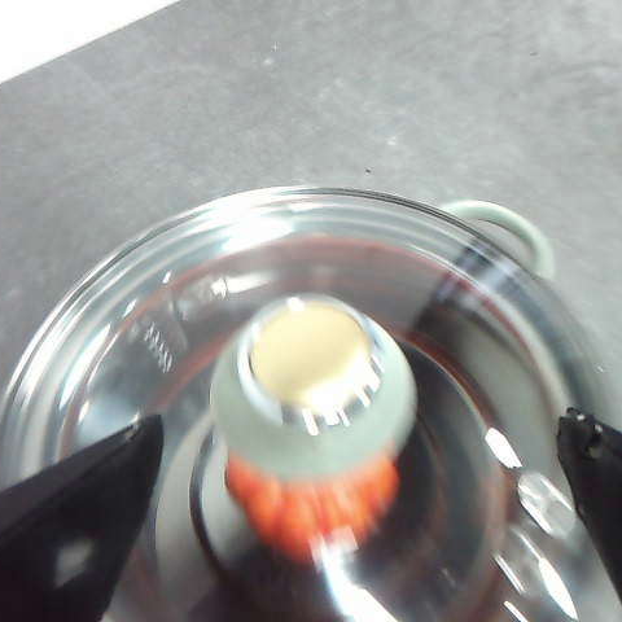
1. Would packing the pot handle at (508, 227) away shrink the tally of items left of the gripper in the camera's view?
no
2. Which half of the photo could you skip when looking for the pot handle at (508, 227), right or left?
left
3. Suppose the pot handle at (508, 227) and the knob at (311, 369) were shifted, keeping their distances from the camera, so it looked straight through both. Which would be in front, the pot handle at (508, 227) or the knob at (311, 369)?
the knob
